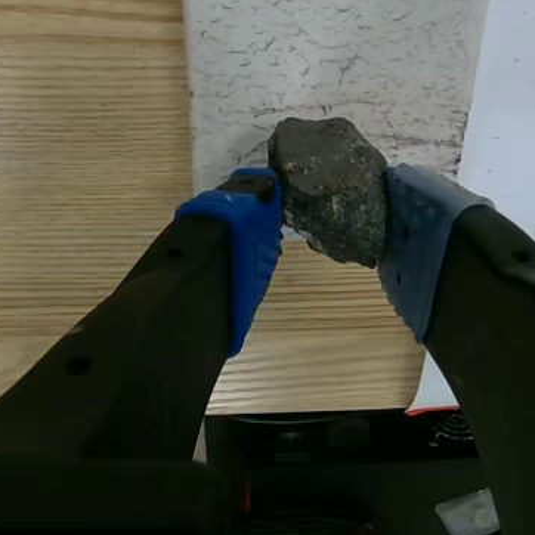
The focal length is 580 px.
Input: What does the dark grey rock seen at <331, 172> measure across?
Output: about 2.2 cm
